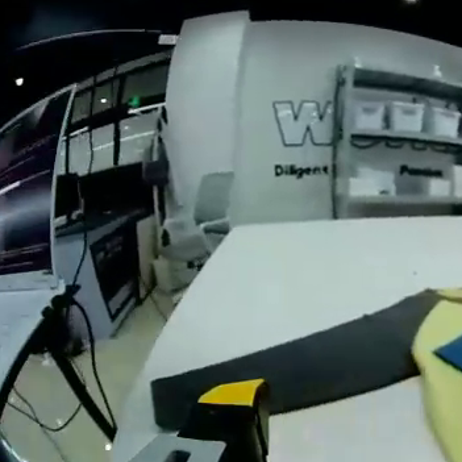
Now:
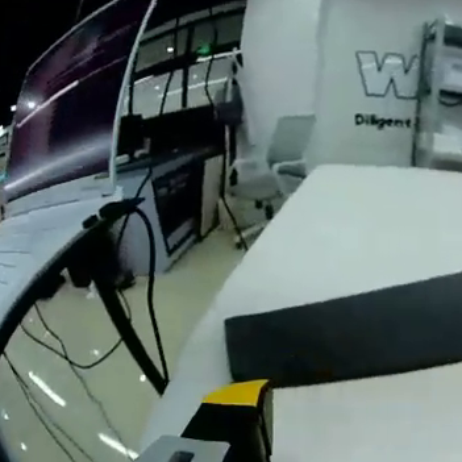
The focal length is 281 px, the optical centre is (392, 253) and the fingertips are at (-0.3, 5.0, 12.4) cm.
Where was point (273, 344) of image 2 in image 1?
[188, 400]
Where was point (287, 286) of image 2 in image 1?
[209, 344]
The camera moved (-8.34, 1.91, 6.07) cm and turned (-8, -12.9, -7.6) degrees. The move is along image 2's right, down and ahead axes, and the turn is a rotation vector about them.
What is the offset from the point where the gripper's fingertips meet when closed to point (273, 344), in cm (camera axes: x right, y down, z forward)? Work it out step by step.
In image 1: (188, 400)
Lens distortion: too large to triangulate
Estimated depth ≈ 21.4 cm
Right of the camera ≈ -10.1 cm
Down from the camera ≈ 7.7 cm
From the fingertips = (right, down, depth) - fingertips = (-10.1, 7.7, 21.4) - (-0.3, 5.0, 12.4) = (-9.8, 2.7, 9.0) cm
If I closed now, would that point be between the fingertips? no
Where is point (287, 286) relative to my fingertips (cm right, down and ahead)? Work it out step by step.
In image 1: (209, 344)
Lens distortion: too large to triangulate
Estimated depth ≈ 29.3 cm
Right of the camera ≈ -11.6 cm
Down from the camera ≈ 3.6 cm
From the fingertips = (right, down, depth) - fingertips = (-11.6, 3.6, 29.3) - (-0.3, 5.0, 12.4) = (-11.3, -1.4, 16.9) cm
If I closed now, would that point be between the fingertips? no
